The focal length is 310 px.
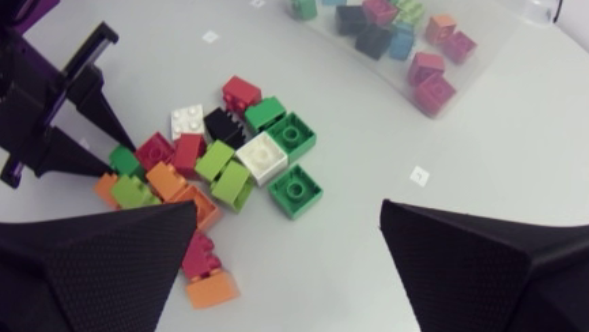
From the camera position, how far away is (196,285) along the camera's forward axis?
0.203 m

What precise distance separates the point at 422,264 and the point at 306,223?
7.01 inches

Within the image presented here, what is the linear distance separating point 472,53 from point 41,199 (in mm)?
434

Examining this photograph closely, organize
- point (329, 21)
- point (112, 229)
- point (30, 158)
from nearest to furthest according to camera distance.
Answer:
point (112, 229), point (30, 158), point (329, 21)

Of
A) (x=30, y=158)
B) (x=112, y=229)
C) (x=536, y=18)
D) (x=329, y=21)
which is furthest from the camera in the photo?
(x=329, y=21)

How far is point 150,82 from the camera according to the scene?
0.314 m

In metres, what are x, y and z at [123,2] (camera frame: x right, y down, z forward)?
(-0.273, -0.250, 0.383)

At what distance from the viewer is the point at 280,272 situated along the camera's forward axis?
23.8 cm

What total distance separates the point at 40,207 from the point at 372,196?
1.126ft

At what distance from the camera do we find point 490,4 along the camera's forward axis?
144 millimetres

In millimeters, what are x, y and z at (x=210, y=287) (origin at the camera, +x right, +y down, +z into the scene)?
(-59, 88, 203)

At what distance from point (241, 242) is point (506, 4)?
25.6 cm

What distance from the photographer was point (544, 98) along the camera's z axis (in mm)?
308

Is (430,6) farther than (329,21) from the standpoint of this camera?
No

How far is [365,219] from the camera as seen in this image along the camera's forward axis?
255mm

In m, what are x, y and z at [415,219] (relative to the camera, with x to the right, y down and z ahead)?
(0.034, 0.016, 0.083)

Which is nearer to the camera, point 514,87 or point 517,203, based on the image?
point 517,203

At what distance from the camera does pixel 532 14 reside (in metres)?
0.124

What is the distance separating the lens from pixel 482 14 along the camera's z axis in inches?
6.23

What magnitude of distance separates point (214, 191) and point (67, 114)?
0.773ft

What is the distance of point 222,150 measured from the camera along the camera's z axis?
24.6 centimetres

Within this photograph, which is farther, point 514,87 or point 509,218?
point 514,87

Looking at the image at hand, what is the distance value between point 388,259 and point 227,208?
14.1 cm
